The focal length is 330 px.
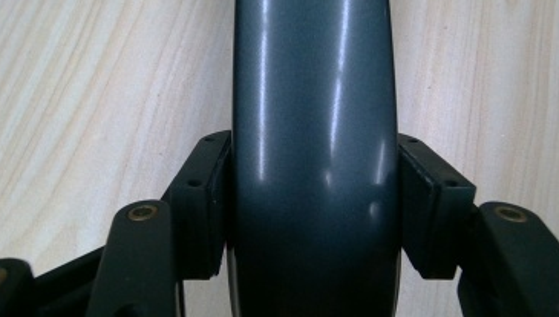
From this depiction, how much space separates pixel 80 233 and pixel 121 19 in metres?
0.106

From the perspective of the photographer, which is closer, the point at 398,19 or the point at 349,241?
the point at 349,241

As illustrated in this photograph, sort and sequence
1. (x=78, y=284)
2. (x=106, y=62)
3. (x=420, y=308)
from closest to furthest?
1. (x=78, y=284)
2. (x=420, y=308)
3. (x=106, y=62)

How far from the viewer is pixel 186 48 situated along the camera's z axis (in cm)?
16.4

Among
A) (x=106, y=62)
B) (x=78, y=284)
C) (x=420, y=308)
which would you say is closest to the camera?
(x=78, y=284)

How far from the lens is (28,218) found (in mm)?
144

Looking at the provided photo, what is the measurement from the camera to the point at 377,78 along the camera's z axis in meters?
0.086

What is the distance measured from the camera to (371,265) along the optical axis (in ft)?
0.274

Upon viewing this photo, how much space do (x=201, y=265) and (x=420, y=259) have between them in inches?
2.07

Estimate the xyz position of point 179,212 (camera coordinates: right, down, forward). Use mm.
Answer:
(-22, 12, 76)

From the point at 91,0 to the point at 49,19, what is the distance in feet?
0.073

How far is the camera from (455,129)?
15.3 centimetres

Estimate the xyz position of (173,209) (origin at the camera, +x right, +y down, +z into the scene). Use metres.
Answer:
(-0.024, 0.011, 0.076)

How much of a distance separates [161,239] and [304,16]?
2.49 inches

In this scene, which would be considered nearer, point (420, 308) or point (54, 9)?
point (420, 308)

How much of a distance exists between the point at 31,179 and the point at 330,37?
14.4 cm

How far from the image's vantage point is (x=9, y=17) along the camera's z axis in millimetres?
169

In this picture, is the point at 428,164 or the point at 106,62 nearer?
the point at 428,164

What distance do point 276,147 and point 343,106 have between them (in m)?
0.020

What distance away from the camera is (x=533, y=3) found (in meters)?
0.170

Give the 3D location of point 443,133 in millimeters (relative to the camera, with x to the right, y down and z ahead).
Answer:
(76, -11, 152)

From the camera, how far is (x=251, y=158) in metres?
0.084

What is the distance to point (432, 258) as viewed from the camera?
78 millimetres
